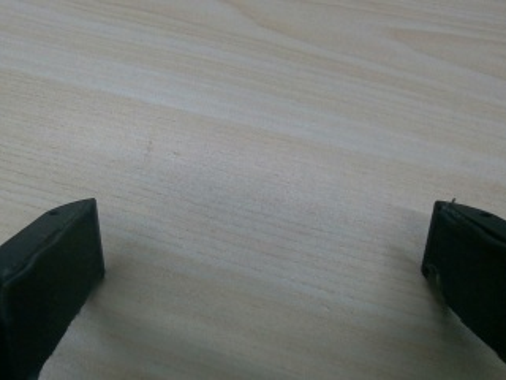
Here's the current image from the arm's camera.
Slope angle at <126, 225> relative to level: 0°
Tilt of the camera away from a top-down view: 27°
